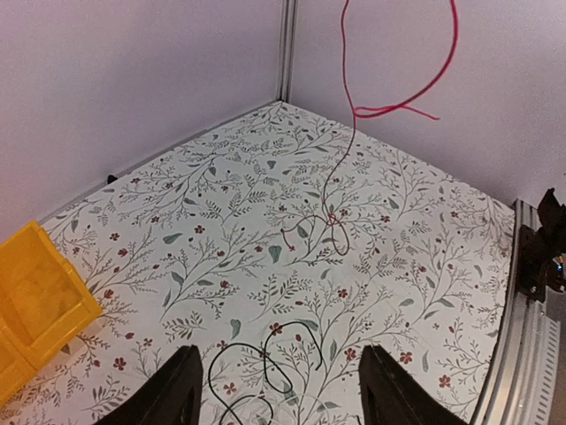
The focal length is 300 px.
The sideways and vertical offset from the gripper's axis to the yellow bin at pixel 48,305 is 0.330 m to the left and 0.176 m down.
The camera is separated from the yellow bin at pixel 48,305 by 0.325 m.
